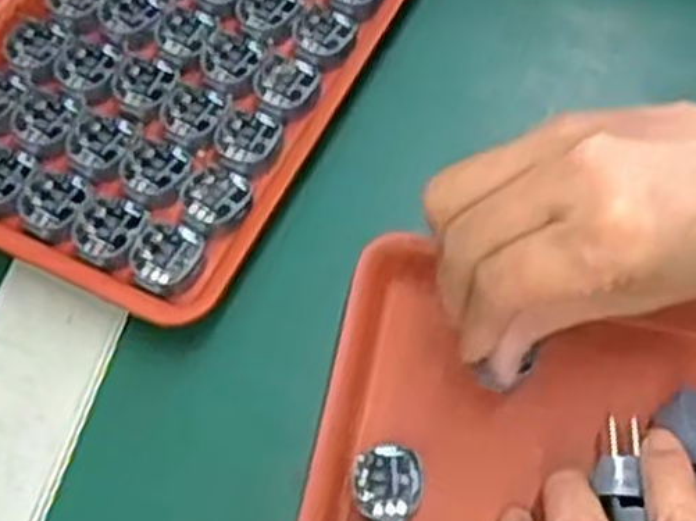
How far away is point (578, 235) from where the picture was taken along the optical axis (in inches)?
11.78

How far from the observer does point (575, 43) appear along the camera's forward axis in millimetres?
449

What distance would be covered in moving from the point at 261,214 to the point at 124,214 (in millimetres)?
53

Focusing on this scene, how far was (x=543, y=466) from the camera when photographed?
1.244 ft

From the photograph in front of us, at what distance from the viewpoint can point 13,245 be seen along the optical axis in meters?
0.404

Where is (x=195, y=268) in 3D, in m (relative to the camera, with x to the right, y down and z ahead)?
(-0.058, 0.002, 0.403)

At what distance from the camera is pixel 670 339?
0.394 metres

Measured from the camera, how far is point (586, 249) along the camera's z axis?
0.299 metres

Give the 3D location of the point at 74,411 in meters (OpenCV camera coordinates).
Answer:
(-0.100, 0.055, 0.396)

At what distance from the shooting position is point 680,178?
0.304 meters

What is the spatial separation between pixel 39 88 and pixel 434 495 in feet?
0.763

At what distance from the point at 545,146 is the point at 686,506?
123mm

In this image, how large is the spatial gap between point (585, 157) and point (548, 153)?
16 mm

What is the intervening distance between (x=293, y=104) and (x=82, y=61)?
0.092 metres

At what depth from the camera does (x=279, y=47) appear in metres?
0.440

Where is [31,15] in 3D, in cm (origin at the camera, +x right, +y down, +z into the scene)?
(-13.7, -10.7, 45.4)

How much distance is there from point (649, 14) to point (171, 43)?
21.3cm

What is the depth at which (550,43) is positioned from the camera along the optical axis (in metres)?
0.451
